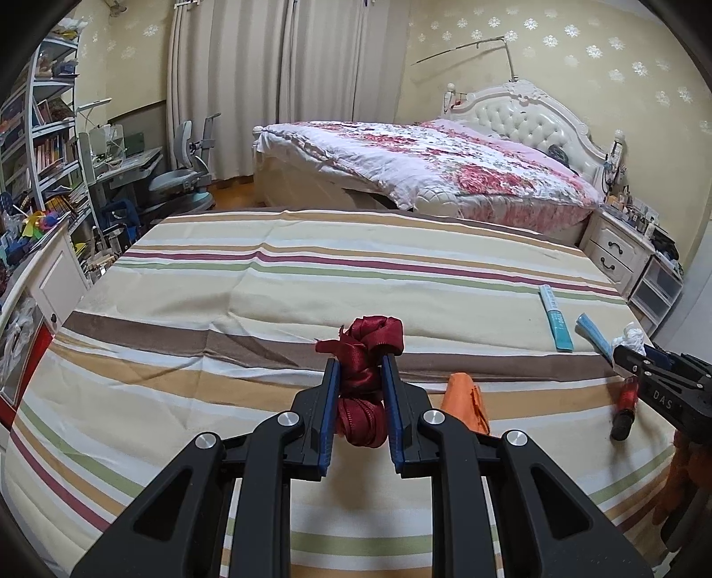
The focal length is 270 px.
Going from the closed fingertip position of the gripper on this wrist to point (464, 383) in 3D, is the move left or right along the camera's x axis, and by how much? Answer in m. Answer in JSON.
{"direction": "right", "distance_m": 0.072}

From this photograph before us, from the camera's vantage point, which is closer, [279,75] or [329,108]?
[279,75]

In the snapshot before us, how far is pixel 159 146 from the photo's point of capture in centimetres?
170.5

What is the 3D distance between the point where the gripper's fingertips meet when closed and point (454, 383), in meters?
0.08

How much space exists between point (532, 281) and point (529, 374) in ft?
0.51

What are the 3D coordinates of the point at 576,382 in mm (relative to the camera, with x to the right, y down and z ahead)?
(197, 76, 182)

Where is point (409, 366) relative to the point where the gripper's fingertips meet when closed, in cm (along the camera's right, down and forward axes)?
(3.7, 1.5, 6.6)

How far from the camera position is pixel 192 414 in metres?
0.15

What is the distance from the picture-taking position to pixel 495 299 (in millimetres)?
262

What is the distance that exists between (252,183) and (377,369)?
2.79 metres

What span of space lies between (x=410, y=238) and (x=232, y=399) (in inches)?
10.95

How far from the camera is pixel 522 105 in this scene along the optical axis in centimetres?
161.2

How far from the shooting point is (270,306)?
0.753ft

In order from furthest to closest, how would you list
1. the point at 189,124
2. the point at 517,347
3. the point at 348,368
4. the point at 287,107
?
the point at 287,107, the point at 189,124, the point at 517,347, the point at 348,368

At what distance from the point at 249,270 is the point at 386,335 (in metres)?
0.20

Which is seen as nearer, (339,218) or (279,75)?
(339,218)

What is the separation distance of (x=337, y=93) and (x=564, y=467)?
3.09 meters

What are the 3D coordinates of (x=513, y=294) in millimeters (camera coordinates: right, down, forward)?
(172, -5, 272)

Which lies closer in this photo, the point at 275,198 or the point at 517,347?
the point at 517,347

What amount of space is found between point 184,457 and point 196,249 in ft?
1.02

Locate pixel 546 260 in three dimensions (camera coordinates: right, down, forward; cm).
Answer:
(28.0, -5.7, 33.8)

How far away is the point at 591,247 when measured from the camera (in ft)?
4.35

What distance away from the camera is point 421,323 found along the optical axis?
0.23m

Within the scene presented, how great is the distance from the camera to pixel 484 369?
7.68 inches

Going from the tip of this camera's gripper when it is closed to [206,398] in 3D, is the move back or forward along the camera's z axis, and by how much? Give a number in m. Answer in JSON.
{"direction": "forward", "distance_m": 0.028}

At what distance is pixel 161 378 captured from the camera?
0.16 meters

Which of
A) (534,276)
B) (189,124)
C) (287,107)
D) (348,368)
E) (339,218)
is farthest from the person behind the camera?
(287,107)
